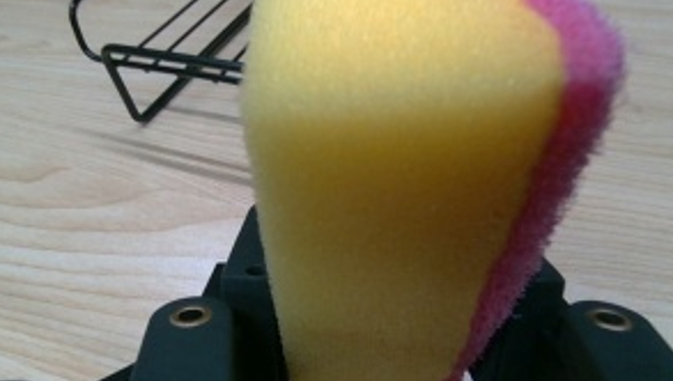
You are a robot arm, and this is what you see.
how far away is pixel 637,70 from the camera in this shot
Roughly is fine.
approximately 10 in
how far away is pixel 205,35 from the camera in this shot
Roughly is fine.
approximately 12 in
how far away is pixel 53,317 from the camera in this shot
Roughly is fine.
approximately 7 in
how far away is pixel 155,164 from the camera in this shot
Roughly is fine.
approximately 9 in
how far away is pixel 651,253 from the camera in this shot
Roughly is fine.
approximately 7 in
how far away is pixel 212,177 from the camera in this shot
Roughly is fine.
approximately 9 in
